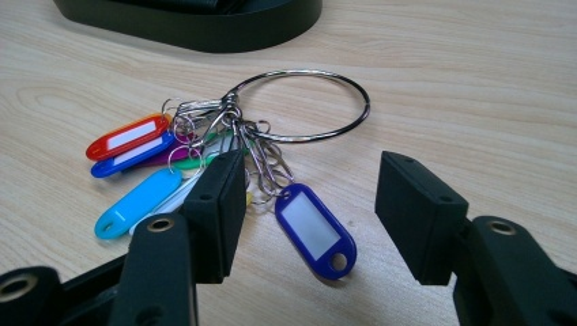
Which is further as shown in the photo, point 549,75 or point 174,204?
point 549,75

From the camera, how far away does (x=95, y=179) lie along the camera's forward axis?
0.532 ft

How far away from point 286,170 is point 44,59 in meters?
0.242

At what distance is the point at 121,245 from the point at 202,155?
0.189ft

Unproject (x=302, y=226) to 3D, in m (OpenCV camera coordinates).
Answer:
(0.007, 0.028, 0.131)

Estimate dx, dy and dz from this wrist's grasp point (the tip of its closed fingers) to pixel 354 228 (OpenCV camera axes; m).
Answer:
(0.022, 0.024, 0.023)

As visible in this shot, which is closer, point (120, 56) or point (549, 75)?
point (549, 75)

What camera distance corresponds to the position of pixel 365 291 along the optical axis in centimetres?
11.9

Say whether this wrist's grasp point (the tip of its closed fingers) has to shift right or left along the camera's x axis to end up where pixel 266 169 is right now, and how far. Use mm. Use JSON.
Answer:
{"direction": "left", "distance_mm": 20}

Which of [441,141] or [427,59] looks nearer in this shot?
[441,141]

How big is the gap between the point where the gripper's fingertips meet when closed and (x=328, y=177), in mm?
44

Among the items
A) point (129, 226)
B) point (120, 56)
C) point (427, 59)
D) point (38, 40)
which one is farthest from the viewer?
point (38, 40)

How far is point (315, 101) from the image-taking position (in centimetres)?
19.3

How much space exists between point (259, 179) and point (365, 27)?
177mm

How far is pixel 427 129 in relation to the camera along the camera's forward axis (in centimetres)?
17.2

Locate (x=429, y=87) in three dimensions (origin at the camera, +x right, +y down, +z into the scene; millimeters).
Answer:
(94, -50, 196)

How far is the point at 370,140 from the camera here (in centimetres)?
16.9

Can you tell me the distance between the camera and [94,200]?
0.504 ft

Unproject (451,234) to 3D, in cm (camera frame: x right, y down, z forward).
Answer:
(4.0, 1.8, 7.2)

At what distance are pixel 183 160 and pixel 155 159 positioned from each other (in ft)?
0.053

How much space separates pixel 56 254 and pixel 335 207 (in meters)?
0.132

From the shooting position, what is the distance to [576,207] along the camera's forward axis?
136mm

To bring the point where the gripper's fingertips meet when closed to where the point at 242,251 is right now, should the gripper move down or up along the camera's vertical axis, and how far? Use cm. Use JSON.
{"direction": "down", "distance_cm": 3.3}

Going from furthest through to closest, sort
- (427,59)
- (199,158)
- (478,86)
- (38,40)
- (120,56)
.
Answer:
(38,40), (120,56), (427,59), (478,86), (199,158)

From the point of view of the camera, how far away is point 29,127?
19.3cm

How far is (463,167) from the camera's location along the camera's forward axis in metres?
0.154

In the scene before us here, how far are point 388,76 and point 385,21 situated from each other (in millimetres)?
81
